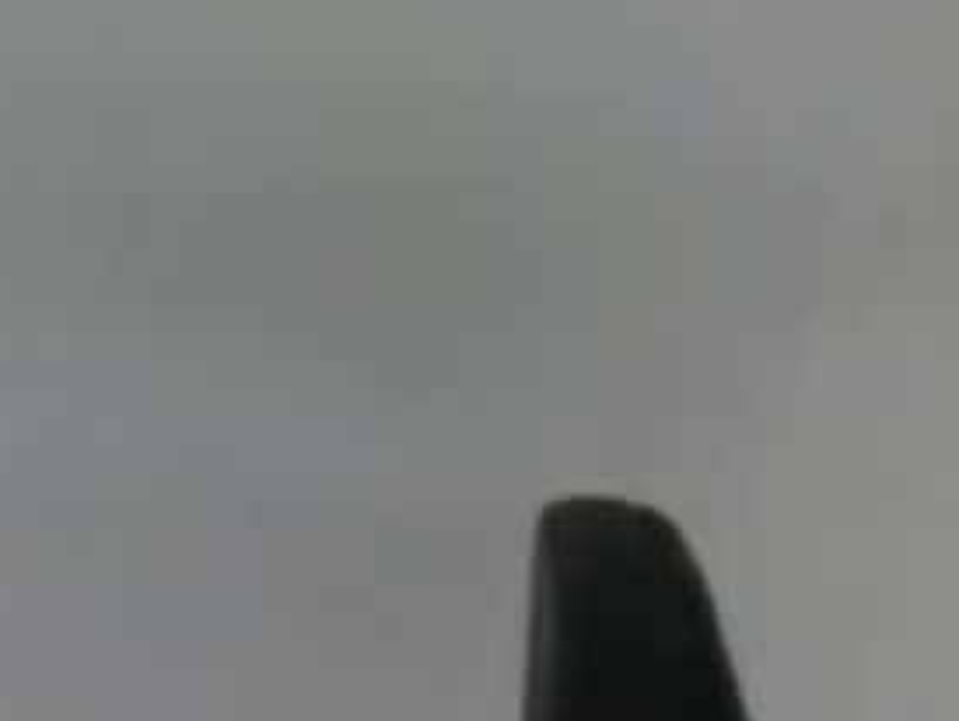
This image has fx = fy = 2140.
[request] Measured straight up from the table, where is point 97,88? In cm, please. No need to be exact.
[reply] 0
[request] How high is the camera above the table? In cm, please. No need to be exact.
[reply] 49
